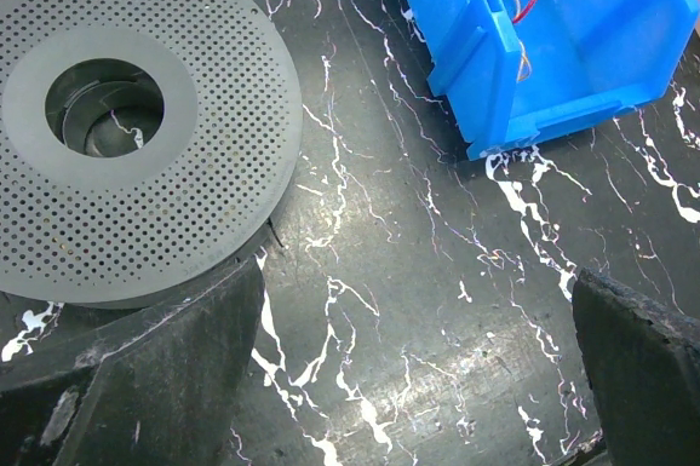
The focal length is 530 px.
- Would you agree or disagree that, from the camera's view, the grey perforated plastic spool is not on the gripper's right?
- agree
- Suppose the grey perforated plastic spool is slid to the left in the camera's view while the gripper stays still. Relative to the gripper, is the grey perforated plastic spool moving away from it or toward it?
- away from it
